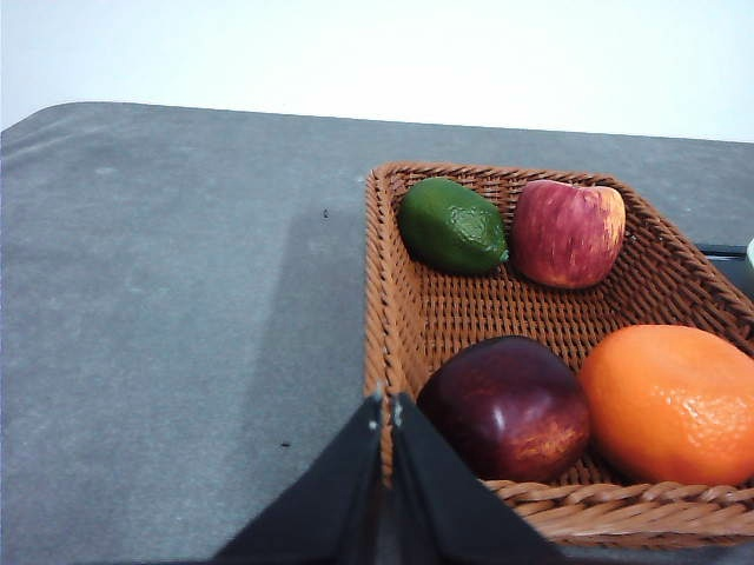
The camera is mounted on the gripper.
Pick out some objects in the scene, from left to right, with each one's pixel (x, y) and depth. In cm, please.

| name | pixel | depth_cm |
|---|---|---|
| brown wicker basket | [417, 317] | 32.4 |
| green avocado | [445, 225] | 34.9 |
| red apple | [510, 407] | 19.6 |
| red apple | [568, 236] | 33.0 |
| orange fruit | [666, 401] | 20.8 |

